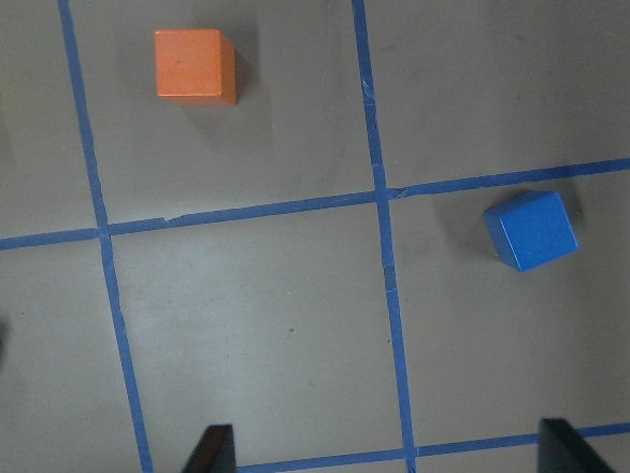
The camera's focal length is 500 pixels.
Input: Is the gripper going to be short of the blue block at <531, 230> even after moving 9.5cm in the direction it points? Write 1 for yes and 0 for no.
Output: 1
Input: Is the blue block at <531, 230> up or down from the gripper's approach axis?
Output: up
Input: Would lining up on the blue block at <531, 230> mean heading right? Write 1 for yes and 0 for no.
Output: 1
